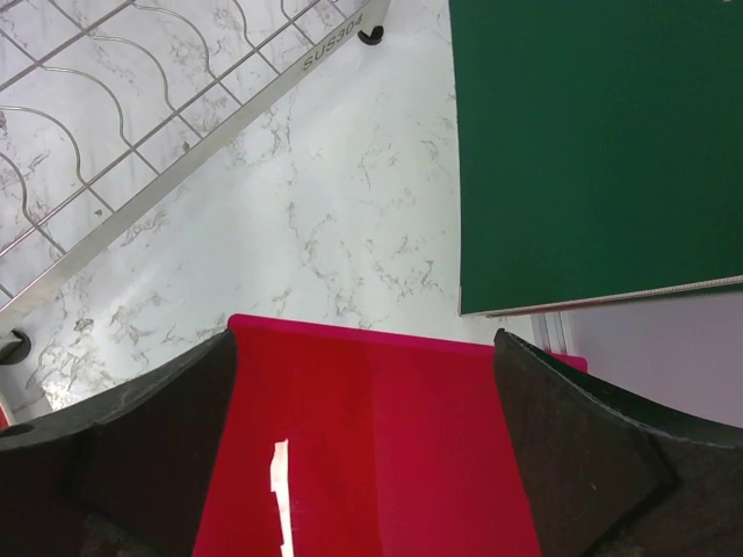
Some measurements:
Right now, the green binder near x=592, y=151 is 20.6 cm from the gripper tips.
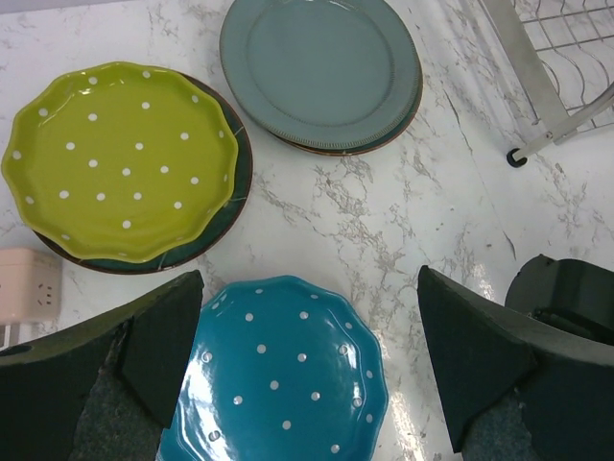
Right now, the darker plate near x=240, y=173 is 24.1 cm from the gripper tips.
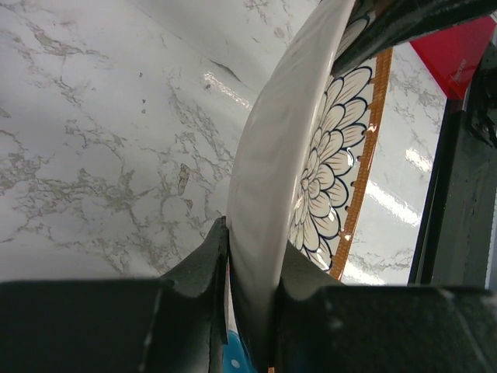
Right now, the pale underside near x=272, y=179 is 7.4 cm from the gripper tips.
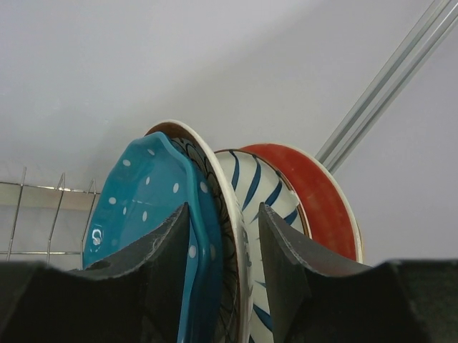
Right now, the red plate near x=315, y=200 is 11.1 cm from the gripper tips.
